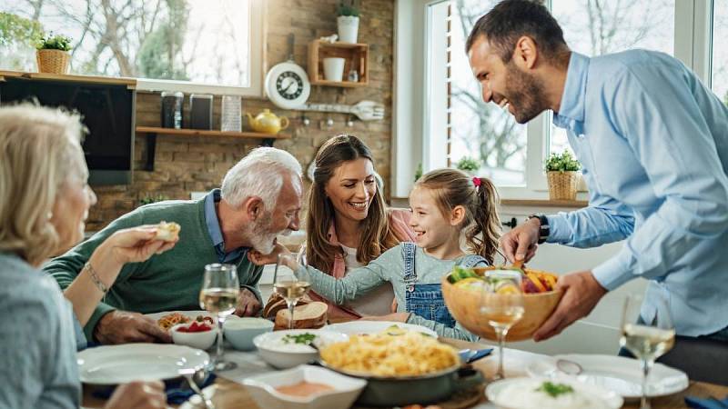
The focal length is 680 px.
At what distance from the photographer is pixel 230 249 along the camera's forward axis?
2.32 meters

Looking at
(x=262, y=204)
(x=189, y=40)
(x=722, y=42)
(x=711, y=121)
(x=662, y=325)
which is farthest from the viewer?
(x=189, y=40)

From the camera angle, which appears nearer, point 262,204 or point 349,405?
point 349,405

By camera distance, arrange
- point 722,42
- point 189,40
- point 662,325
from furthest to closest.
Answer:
point 189,40
point 722,42
point 662,325

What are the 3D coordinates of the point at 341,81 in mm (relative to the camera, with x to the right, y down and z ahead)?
(-169, -936, 5152)

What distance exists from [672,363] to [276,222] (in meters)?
1.26

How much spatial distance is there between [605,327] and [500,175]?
1359 millimetres

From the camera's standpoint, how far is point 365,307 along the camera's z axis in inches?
98.7

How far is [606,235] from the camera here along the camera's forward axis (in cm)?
202

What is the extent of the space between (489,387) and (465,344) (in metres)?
0.56

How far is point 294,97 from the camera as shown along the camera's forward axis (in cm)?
503

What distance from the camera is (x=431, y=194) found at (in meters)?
2.49

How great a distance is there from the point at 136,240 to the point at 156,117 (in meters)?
3.26

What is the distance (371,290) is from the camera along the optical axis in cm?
247

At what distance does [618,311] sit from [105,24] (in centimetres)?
377

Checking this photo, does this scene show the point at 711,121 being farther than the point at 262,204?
No

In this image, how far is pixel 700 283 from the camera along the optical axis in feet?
5.53

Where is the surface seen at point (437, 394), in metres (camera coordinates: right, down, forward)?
(0.13, 0.34, 1.21)

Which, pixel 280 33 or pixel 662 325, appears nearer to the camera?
pixel 662 325

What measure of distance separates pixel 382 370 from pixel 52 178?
0.63 metres

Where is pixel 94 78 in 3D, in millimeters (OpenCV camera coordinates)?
(-1653, -772, 4160)

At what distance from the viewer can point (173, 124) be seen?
459cm

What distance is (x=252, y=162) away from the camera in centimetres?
229
